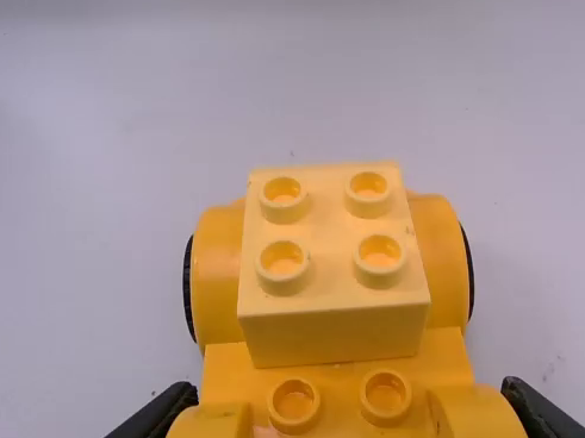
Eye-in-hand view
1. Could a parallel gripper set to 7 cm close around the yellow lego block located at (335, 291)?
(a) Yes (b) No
(a) Yes
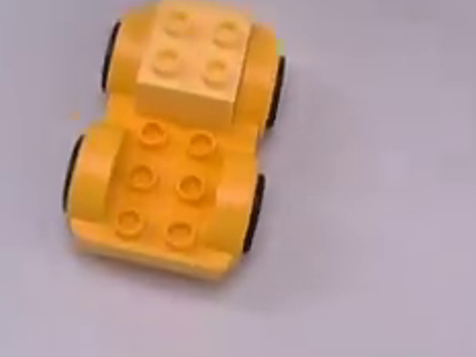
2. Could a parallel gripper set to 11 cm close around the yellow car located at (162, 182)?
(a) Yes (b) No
(a) Yes
